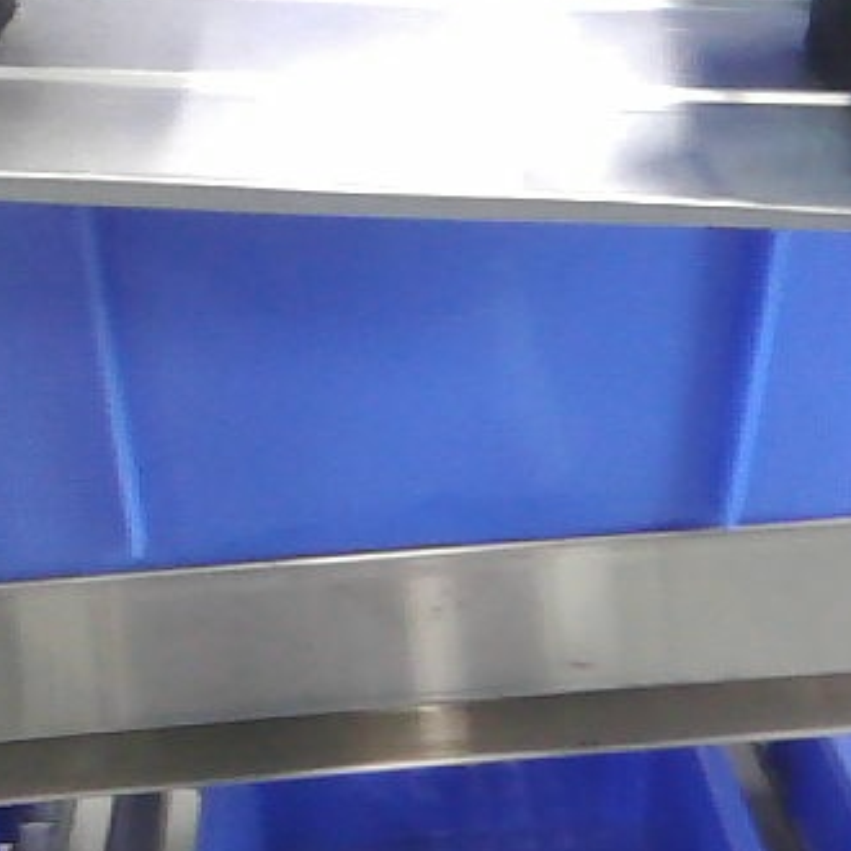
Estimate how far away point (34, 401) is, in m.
0.375
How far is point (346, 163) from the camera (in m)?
0.283
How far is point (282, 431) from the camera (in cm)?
38.6
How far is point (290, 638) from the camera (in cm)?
43.1
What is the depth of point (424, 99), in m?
0.304
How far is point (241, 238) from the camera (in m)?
0.352
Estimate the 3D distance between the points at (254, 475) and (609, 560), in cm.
12.2
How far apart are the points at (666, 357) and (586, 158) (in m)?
0.112
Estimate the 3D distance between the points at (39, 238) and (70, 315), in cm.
2.4
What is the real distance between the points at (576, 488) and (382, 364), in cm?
7.9
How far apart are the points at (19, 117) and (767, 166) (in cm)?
17.1
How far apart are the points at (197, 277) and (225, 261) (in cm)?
1.0
